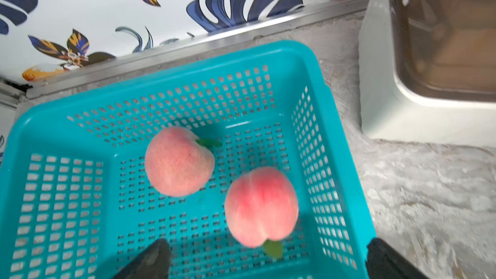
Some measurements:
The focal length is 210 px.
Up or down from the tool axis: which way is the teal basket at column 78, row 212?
Down
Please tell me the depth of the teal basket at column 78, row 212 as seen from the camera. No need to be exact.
Approx. 26 cm
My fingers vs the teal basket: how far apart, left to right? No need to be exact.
Left: 24 cm
